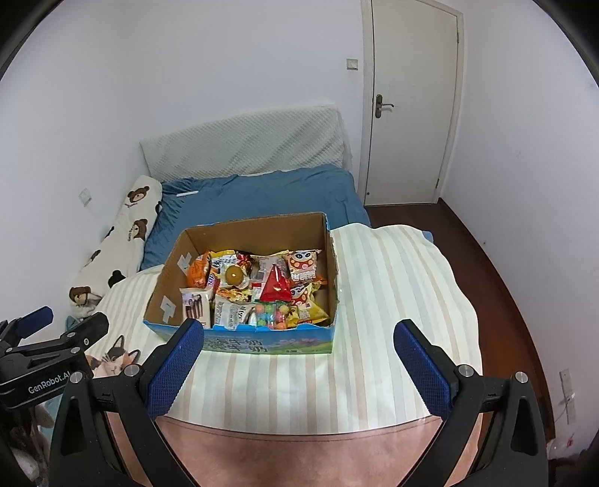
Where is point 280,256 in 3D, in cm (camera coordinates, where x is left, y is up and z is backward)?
(3.2, 0.3, -53.3)

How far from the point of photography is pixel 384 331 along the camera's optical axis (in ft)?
1.335

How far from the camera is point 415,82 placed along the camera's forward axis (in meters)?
1.321

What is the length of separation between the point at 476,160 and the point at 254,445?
2.197 metres

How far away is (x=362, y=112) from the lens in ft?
5.143

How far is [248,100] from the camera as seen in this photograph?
144.5cm

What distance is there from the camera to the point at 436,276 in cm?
45.0

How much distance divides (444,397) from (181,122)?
81.90 inches

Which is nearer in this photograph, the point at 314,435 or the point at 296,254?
the point at 314,435

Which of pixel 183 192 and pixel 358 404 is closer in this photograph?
pixel 358 404

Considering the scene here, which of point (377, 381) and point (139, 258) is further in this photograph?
point (139, 258)

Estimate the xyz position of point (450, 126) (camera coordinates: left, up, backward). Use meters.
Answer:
(-1.462, 1.228, -1.501)

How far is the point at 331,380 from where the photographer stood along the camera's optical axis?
0.363 m

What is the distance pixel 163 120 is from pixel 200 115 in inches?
13.26

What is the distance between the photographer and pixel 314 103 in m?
1.508

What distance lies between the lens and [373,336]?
40.4 cm

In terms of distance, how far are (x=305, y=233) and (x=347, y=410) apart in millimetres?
385

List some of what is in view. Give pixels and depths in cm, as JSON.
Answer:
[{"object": "striped cream blanket", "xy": [393, 300], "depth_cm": 44.4}, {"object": "chocolate biscuit box", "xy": [197, 304], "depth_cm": 43.6}, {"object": "open cardboard box", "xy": [170, 262], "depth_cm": 47.5}, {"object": "round yellow jelly cup", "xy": [234, 275], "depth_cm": 48.7}, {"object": "red pyramid pack", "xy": [276, 284], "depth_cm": 44.1}, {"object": "closed door", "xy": [410, 105], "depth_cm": 149.4}]
